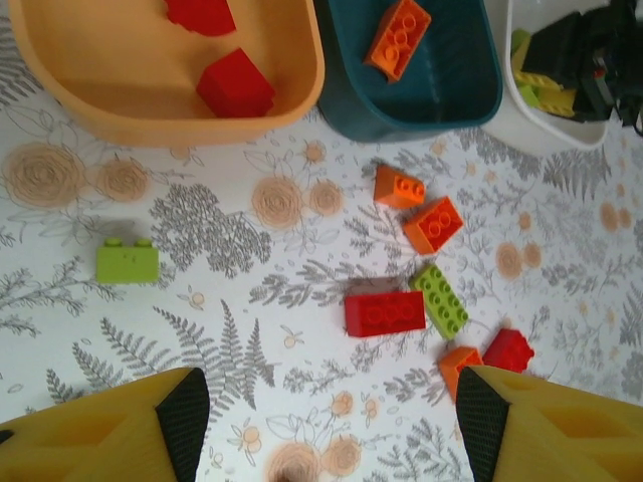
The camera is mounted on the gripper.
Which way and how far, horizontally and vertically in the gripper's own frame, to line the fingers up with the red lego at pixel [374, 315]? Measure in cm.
To center the red lego at pixel [374, 315] on the tool axis, the gripper moves 3.5 cm right and 10.9 cm down.
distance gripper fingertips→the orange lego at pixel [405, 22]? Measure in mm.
I estimate 346 mm.
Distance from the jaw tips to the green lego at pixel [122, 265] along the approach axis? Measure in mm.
Looks like 118 mm.
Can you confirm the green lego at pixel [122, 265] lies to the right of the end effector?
no
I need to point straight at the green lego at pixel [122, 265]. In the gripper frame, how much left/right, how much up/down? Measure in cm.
It's 11.4 cm left and 3.4 cm down in the gripper's frame.
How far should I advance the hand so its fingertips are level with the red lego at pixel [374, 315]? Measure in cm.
Around 17.5 cm to go.
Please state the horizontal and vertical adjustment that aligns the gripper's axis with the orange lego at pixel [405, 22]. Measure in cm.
You'd move 6.8 cm right and 9.6 cm up.
